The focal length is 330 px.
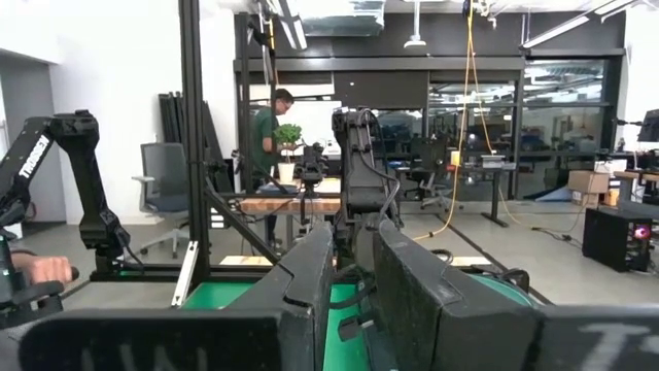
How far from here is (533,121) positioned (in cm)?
482.0

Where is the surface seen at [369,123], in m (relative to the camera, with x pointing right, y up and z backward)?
(0.071, 0.104, -0.571)

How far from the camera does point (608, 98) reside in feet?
15.528

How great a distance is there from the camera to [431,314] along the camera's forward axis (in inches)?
2.42

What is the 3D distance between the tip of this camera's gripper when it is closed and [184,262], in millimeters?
785

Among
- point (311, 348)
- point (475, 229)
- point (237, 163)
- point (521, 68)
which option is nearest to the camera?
point (311, 348)

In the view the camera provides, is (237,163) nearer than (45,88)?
Yes

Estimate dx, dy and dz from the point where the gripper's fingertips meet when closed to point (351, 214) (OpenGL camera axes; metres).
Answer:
(0.024, -0.027, -0.376)

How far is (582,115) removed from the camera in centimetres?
478.8

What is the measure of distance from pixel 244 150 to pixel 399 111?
260.4 cm

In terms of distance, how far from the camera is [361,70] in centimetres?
464.1

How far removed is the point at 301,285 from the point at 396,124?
482.3 centimetres

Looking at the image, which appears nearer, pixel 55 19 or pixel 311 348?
pixel 311 348

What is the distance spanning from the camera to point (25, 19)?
12.451 ft

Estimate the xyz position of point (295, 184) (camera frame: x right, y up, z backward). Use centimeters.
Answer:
(-22.6, -0.8, -230.8)

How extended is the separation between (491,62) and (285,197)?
13.308 feet

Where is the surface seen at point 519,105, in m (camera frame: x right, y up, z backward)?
(2.712, 1.104, -4.681)

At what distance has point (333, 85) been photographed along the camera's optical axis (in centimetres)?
467.9

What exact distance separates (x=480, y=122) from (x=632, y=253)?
244.7 centimetres

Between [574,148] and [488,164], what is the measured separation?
5.532ft

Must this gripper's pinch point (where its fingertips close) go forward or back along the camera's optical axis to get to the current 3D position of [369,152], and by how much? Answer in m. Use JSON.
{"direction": "forward", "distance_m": 0.424}

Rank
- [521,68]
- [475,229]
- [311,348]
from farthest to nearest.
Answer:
[521,68] > [475,229] > [311,348]

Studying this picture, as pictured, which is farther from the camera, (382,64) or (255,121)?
(382,64)

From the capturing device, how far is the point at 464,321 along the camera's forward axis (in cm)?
5.2

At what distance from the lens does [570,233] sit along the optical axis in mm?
3783

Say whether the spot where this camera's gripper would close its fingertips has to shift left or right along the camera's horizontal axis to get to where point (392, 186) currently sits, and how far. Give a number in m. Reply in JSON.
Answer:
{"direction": "right", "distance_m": 0.087}
